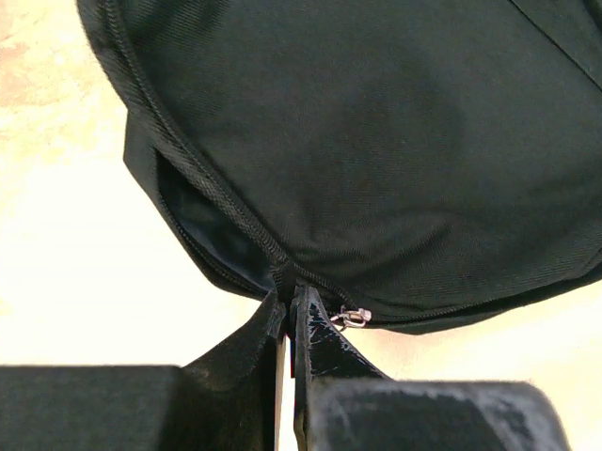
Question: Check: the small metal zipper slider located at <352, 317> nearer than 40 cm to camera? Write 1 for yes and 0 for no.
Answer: 1

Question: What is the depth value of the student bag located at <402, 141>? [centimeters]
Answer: 22.4

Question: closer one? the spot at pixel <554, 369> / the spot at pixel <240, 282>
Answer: spot at pixel <240, 282>

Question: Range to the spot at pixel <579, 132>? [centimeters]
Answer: 22.4

